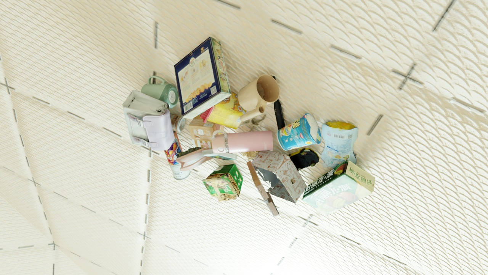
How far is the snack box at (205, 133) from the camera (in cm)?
121.4
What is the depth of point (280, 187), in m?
1.097
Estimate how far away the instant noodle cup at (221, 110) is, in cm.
110.7
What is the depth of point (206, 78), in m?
1.012
